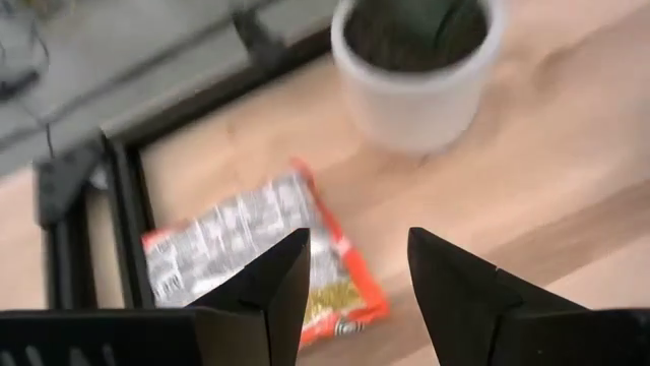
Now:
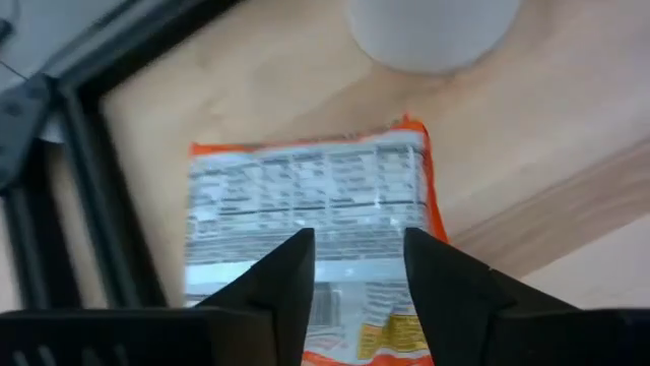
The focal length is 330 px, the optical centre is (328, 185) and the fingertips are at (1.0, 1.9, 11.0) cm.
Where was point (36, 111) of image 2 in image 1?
[88, 160]
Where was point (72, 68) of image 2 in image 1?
[123, 127]
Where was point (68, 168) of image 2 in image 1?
[106, 208]
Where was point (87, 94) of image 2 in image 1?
[132, 146]
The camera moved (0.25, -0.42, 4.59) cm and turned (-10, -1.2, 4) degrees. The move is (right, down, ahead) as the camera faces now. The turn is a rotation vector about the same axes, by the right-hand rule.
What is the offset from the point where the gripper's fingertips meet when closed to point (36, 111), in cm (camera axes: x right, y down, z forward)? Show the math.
Match in image 1: (88, 160)
Lens distortion: small
Without the rotation = (88, 160) rotated by (10, 1.2, -4) degrees = (90, 119)
Disparity in x = 90 - 36 = 54 px
Pixels from centre = 90 - 328 = -238 px
Depth = (focal length * move right - pixels from centre * move ahead) / disparity = (330 * 0.25 - (-238) * 4.59) / 54 = (82.5 - (-1092.42)) / 54 = 1174.92 / 54 = 21.8 cm
Right of the camera ~ -19.6 cm
Down from the camera ~ -5.0 cm
From the fingertips = (right, down, depth) - fingertips = (-19.6, -5.0, 21.8) - (1.0, 1.9, 11.0) = (-20.6, -6.9, 10.8) cm
If I closed now, would that point be between the fingertips? no
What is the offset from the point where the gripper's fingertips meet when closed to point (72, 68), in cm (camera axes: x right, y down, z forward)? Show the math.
Match in image 1: (123, 127)
Lens distortion: small
Without the rotation = (123, 127) rotated by (10, 1.2, -4) degrees = (118, 81)
Disparity in x = 118 - 72 = 46 px
Pixels from centre = 118 - 328 = -210 px
Depth = (focal length * move right - pixels from centre * move ahead) / disparity = (330 * 0.25 - (-210) * 4.59) / 46 = (82.5 - (-963.9)) / 46 = 1046.4 / 46 = 22.7 cm
Right of the camera ~ -17.8 cm
Down from the camera ~ -8.2 cm
From the fingertips = (right, down, depth) - fingertips = (-17.8, -8.2, 22.7) - (1.0, 1.9, 11.0) = (-18.8, -10.1, 11.7) cm
If I closed now, would that point be between the fingertips? no
